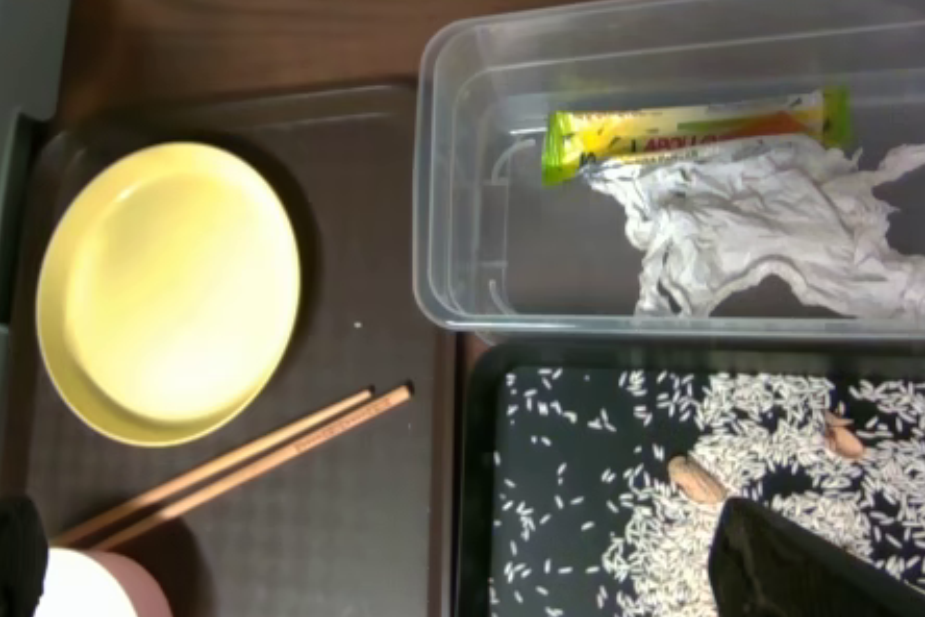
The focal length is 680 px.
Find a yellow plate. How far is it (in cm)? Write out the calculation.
Pixel: (169, 286)
Edges: (167, 144), (167, 445)
Apparent size = 445 - 144 = 301 px
Physical size: about 18.5 cm
Depth = focal length * physical size / apparent size = 680 * 18.5 / 301 = 41.8 cm
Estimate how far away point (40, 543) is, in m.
0.098
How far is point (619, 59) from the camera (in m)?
0.299
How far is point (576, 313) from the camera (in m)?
0.347
